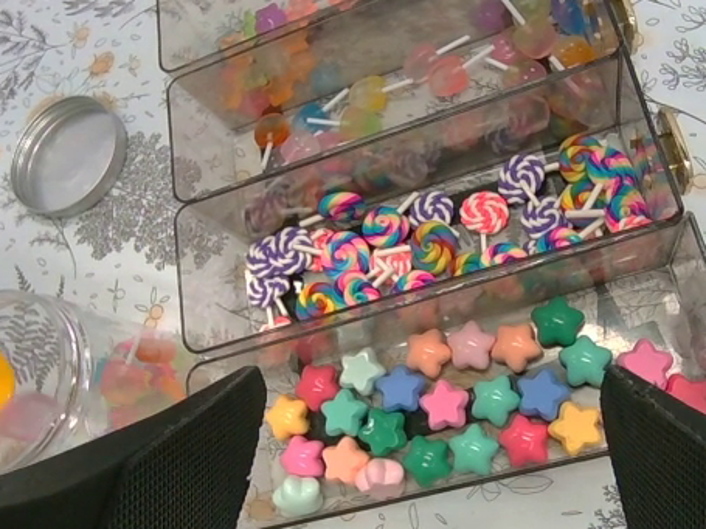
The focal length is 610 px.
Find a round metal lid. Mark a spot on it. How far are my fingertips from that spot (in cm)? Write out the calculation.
Where the fingertips would meet: pixel (430, 380), depth: about 14.9 cm
Round metal lid: pixel (69, 159), depth: about 41.7 cm
Ahead = object depth - fingertip depth = 41.7 - 14.9 = 26.8 cm
Right of the fingertips: about -25.2 cm
Down from the fingertips: about -11.8 cm
Distance = sqrt(ahead^2 + right^2 + down^2) = sqrt(26.8^2 + (-25.2)^2 + (-11.8)^2) = 38.6 cm
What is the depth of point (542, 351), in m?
0.29
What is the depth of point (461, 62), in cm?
34.6
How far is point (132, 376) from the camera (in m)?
0.32
